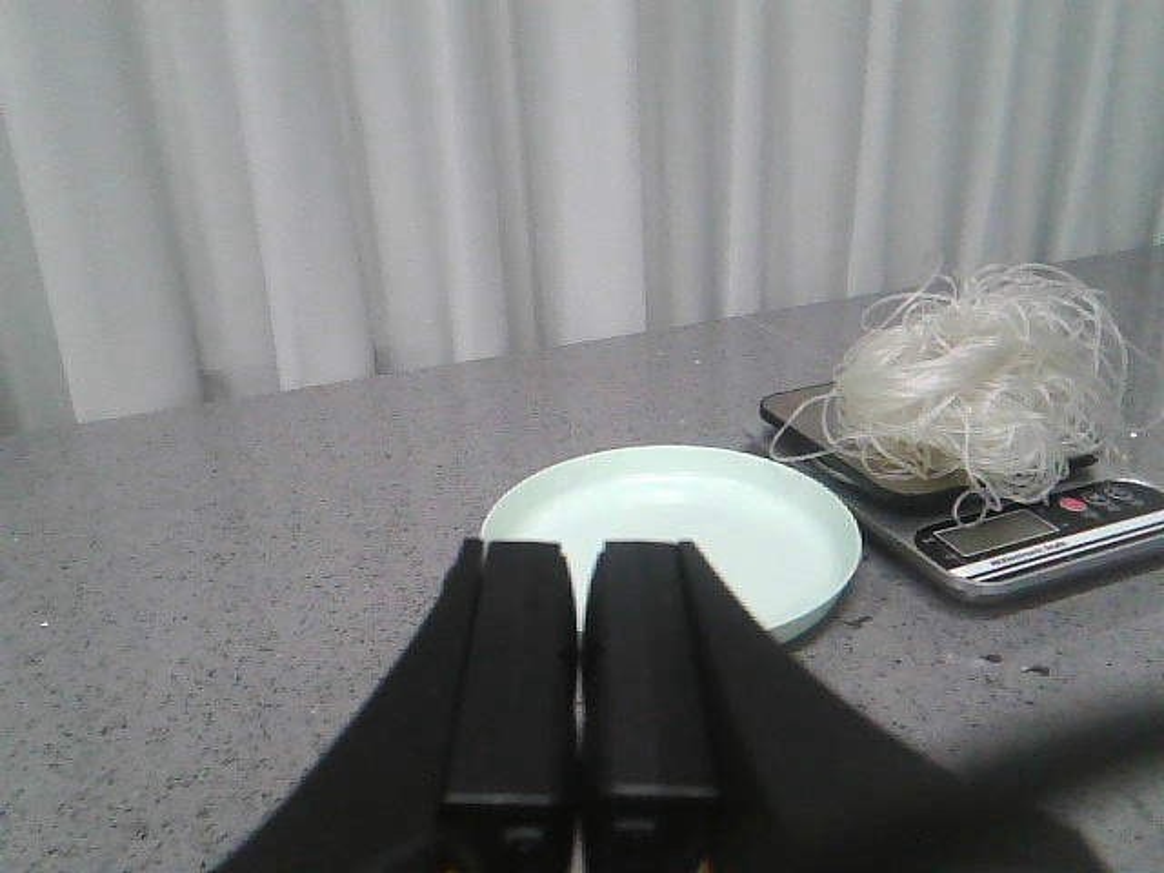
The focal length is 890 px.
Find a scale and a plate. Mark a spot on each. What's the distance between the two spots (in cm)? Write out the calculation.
Scale: pixel (1101, 522), depth ≈ 42.1 cm
Plate: pixel (773, 531), depth ≈ 45.9 cm
Gap across the image ≈ 14.5 cm
Depth gap = 45.9 - 42.1 = 3.8 cm
Straight-line distance = sqrt(gap across the image^2 + depth gap^2) = sqrt(14.5^2 + 3.8^2) = 15.0 cm
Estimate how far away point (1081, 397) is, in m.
0.449
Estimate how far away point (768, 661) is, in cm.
8.4
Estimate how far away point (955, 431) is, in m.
0.412
